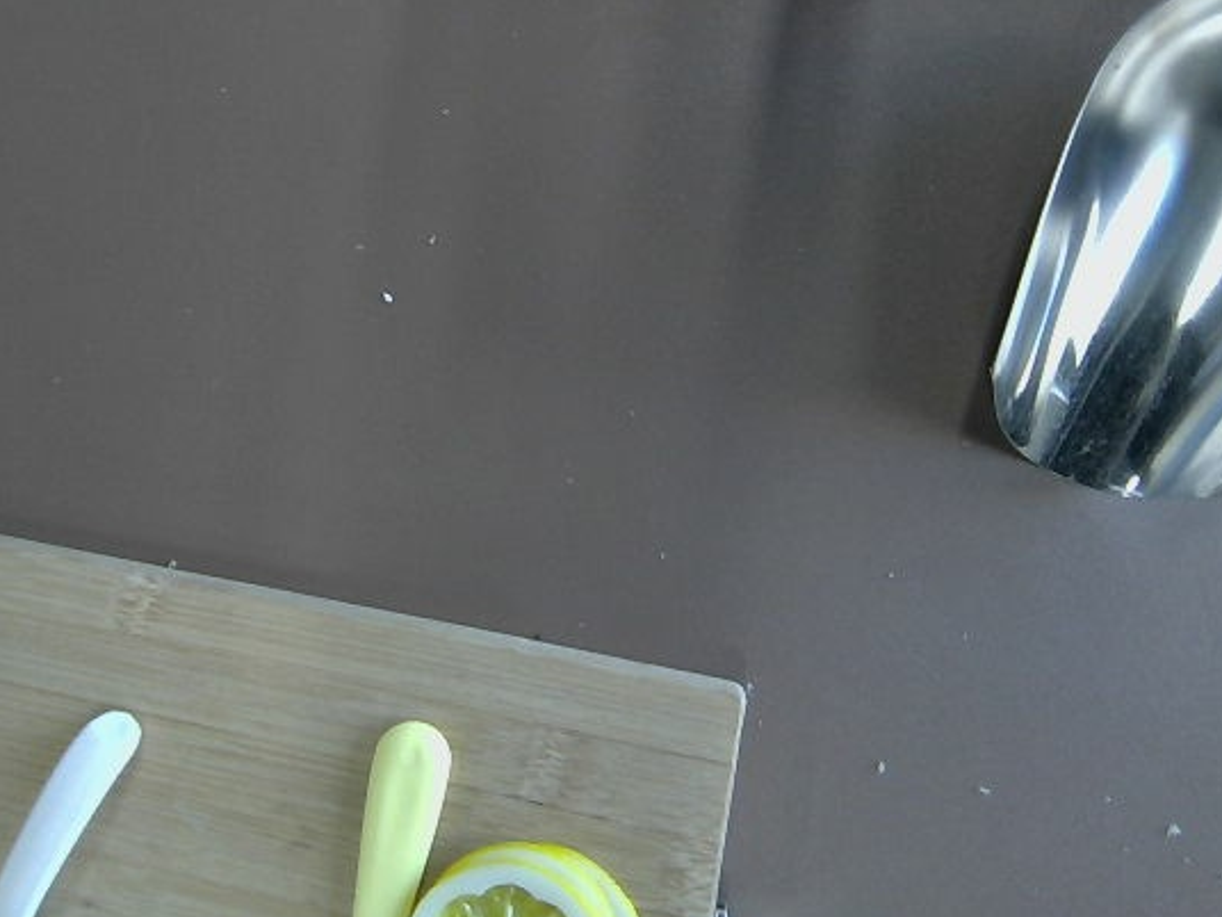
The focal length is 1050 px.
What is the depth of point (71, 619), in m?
0.329
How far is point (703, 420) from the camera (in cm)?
32.4
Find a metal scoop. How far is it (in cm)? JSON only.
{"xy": [1131, 375], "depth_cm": 28.9}
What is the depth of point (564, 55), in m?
0.340
